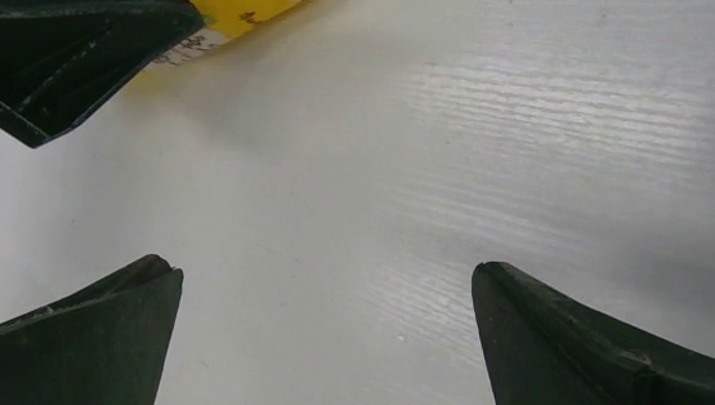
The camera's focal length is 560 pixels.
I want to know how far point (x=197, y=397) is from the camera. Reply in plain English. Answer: Point (x=197, y=397) sits 32.3 centimetres from the camera.
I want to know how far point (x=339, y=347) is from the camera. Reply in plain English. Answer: Point (x=339, y=347) sits 26.3 centimetres from the camera.
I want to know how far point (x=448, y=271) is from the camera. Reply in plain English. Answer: Point (x=448, y=271) sits 23.0 centimetres from the camera.
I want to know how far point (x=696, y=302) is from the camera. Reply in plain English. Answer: Point (x=696, y=302) sits 18.4 centimetres from the camera.
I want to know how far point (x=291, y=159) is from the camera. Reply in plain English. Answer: Point (x=291, y=159) sits 26.9 centimetres from the camera.
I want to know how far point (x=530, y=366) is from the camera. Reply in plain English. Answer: Point (x=530, y=366) sits 11.0 centimetres from the camera.
